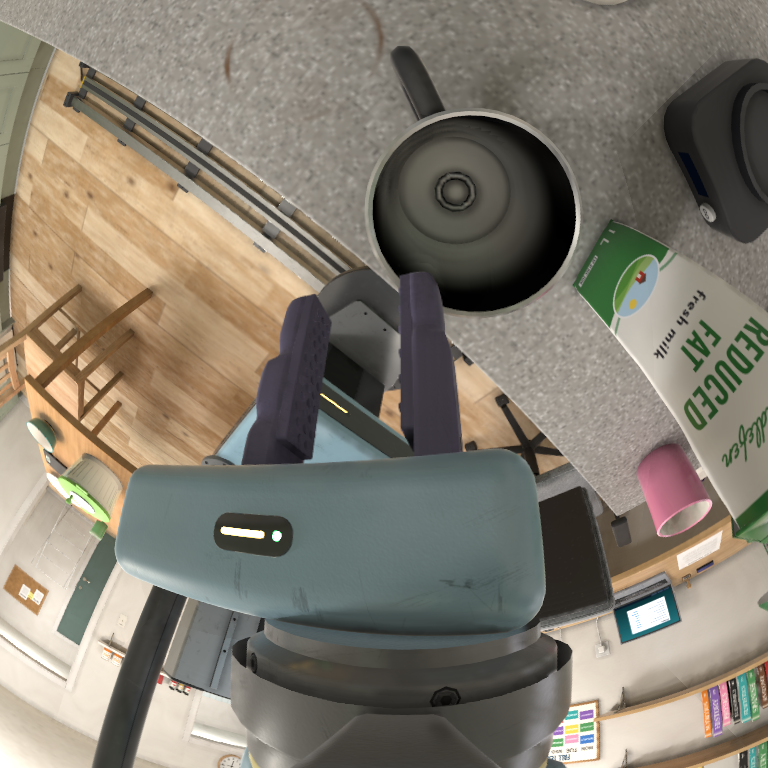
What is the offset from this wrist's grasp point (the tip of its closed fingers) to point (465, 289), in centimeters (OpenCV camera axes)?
(3.4, -1.6, 4.9)

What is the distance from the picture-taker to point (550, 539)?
85.2 centimetres

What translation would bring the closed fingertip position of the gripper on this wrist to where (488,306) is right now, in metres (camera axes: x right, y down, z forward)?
(0.040, -0.003, 0.031)

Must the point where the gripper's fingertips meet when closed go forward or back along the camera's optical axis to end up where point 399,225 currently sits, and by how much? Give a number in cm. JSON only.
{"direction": "forward", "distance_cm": 7.6}

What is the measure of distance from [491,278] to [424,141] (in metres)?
0.10

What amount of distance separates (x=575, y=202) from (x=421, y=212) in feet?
0.45

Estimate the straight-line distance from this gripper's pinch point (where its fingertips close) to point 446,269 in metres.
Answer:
0.08

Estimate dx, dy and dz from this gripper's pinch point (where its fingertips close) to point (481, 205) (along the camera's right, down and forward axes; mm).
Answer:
(62, -95, 100)

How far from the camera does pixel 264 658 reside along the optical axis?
40 mm

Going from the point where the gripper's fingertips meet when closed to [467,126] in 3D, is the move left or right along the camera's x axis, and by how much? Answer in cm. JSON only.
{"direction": "right", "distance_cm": 3.3}

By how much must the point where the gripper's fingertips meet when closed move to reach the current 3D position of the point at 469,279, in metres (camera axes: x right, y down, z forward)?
(0.039, -0.025, 0.060)

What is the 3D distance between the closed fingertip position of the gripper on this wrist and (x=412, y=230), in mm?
127

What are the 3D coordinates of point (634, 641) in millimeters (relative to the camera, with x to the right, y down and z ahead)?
(1325, 1362, 1107)

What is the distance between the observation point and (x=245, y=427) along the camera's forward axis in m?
0.45

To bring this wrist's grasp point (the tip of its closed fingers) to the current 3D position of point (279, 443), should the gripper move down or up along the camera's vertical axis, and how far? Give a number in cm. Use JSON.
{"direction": "down", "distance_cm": 4.7}

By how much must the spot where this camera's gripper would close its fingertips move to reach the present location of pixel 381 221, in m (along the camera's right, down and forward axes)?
(-0.008, -0.042, 0.029)

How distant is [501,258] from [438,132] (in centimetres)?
8.0

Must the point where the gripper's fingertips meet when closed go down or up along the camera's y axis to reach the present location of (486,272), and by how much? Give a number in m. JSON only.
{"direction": "up", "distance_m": 0.030}

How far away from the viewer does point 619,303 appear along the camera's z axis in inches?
6.97

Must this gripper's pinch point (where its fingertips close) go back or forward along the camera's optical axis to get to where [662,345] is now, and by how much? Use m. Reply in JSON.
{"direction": "forward", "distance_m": 0.020}
